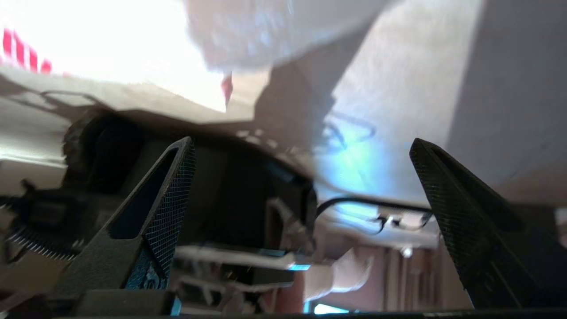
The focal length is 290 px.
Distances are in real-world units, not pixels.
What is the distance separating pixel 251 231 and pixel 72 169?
0.35 meters

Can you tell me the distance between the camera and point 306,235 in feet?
2.56

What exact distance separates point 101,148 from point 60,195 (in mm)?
105

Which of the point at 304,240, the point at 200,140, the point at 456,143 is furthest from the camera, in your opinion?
the point at 304,240

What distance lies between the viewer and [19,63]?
16.94 inches

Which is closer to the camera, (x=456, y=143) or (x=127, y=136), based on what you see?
(x=456, y=143)

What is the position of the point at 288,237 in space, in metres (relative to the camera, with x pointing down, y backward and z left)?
(0.192, -0.711, -0.011)

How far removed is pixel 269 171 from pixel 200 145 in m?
0.18

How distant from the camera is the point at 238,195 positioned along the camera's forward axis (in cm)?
58.3

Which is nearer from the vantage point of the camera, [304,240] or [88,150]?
[88,150]

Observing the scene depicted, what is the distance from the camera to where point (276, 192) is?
27.34 inches

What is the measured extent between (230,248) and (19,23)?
17.15 inches

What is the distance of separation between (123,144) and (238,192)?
0.25 metres

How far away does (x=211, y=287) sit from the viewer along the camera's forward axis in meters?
0.54

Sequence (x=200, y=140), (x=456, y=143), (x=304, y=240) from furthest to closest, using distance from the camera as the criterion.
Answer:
(x=304, y=240)
(x=200, y=140)
(x=456, y=143)

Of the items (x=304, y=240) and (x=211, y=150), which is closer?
(x=211, y=150)

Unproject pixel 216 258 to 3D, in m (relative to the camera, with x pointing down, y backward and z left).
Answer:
(0.178, -0.517, 0.121)

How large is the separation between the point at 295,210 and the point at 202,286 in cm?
31.0

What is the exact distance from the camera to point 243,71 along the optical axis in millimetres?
365

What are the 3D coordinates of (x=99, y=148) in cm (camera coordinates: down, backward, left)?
(-2.2, -54.3, 35.0)

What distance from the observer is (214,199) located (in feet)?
1.75

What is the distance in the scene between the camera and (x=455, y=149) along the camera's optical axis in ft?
1.62

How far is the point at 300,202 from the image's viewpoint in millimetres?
796
